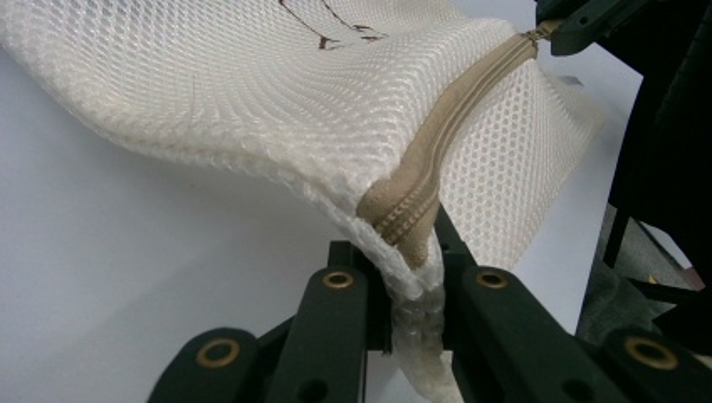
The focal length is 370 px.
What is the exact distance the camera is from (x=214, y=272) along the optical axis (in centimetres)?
11.2

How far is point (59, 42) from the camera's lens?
0.102 meters

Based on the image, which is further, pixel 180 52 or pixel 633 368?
pixel 180 52

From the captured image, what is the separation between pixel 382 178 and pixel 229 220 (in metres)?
0.070

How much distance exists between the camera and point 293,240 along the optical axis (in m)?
0.125

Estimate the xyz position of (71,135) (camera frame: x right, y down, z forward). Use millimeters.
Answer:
(-95, -22, 121)

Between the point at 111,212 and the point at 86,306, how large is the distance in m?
0.029

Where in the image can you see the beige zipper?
[454,126]

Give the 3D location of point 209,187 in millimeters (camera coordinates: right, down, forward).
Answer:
(-51, -5, 127)

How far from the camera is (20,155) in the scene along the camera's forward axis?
0.111 metres

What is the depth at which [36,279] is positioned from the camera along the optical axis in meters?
0.094

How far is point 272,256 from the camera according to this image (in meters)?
0.122

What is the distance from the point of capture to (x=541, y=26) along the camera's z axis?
0.172 meters

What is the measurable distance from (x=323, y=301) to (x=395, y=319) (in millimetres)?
23

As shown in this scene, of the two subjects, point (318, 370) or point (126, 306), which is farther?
point (126, 306)

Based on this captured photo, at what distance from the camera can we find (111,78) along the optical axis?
4.28 inches

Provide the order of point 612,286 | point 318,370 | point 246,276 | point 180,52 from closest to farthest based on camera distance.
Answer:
point 318,370 < point 246,276 < point 180,52 < point 612,286

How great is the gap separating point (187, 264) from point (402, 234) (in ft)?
0.239
